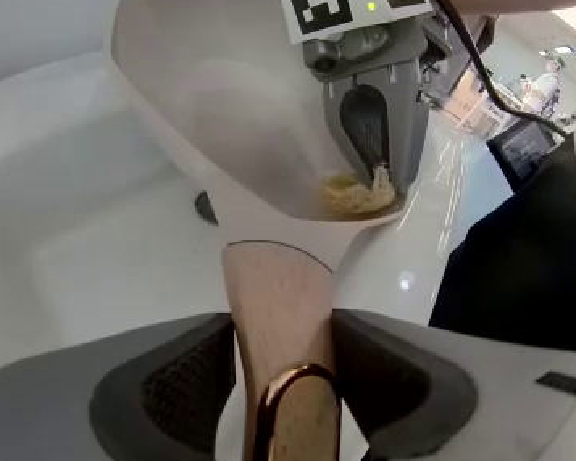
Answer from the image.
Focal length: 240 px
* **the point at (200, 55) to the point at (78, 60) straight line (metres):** 0.15
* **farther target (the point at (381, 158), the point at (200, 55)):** point at (200, 55)
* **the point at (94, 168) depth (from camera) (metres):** 0.16
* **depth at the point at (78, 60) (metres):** 0.18
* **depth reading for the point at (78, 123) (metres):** 0.16
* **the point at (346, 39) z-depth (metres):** 0.14
